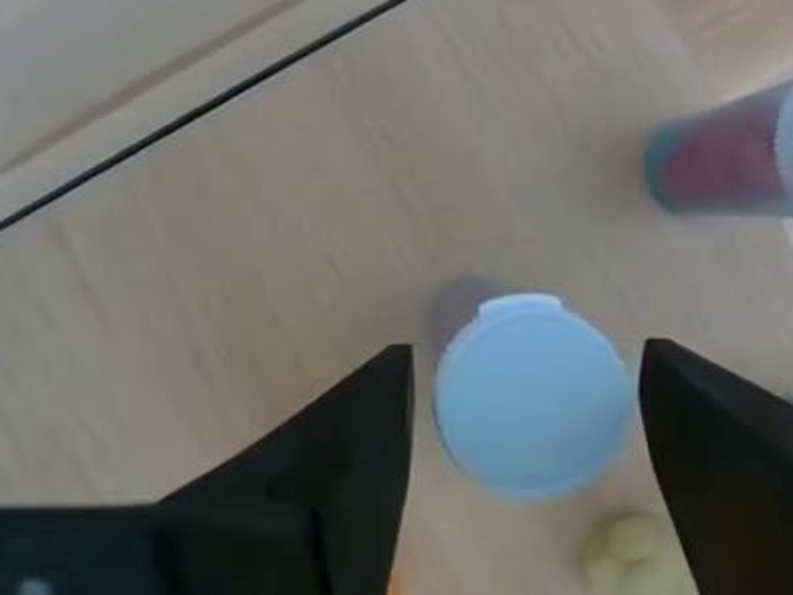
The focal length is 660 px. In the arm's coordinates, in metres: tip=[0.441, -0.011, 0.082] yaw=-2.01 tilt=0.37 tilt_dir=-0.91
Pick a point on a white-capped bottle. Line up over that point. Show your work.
White-capped bottle: at (531, 394)
Where the gripper would land: (527, 370)
Gap right in the picture ~ -0.005 m
Gap up in the picture ~ 0.001 m
Picture right, in the arm's axes = (cos(yaw), sin(yaw)) = (cos(-2.01), sin(-2.01)) = (-0.425, -0.905)
Picture up, in the arm's axes = (-sin(yaw), cos(yaw)) = (0.905, -0.425)
Move = gap right * picture right + gap up * picture up = -0.005 * (-0.425, -0.905) + 0.001 * (0.905, -0.425) = (0.003, 0.004) m
Target = tip + move = (0.441, -0.011) + (0.003, 0.004) = (0.444, -0.007) m
Length of the move = sqrt(0.003**2 + 0.004**2) = 0.005 m
Lined up to begin with (within 0.02 m)? 0.005 < 0.02, so yes
